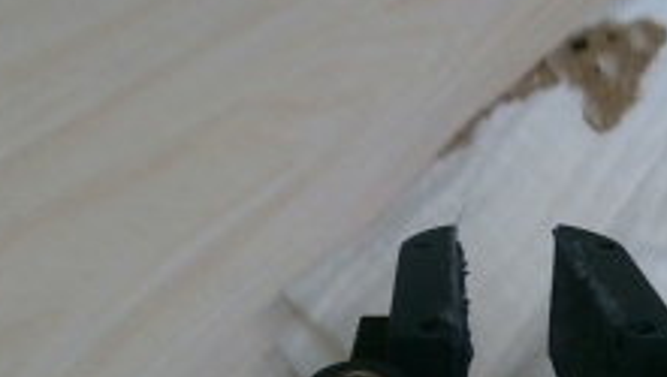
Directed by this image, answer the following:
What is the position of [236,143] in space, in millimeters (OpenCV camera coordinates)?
(-27, -13, 201)

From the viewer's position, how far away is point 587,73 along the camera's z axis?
7.26 inches

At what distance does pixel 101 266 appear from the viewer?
18.3 centimetres

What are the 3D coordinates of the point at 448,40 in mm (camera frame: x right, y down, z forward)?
(38, -48, 215)

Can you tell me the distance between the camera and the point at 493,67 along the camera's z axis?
0.206 m

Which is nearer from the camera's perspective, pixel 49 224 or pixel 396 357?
pixel 396 357

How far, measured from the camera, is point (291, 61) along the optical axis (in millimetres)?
217

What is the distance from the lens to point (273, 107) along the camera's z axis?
0.207 metres

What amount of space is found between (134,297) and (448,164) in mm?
89

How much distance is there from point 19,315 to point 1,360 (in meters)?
0.012

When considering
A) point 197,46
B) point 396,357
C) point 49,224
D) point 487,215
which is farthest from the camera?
point 197,46

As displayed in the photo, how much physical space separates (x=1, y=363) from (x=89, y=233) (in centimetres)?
3.8

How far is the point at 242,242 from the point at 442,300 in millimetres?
105

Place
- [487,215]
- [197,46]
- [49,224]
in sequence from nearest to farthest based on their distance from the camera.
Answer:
[487,215] < [49,224] < [197,46]

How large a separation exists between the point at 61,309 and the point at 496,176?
0.383 ft

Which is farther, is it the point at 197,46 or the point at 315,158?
the point at 197,46

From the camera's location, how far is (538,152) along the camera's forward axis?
0.576ft

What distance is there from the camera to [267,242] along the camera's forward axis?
0.181 meters

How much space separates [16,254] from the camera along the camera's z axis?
0.618ft

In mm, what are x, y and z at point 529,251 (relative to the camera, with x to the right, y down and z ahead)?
(51, 16, 163)

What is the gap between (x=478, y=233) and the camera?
0.551 feet

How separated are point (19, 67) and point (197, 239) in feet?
0.299

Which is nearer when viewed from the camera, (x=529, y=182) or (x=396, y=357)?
(x=396, y=357)
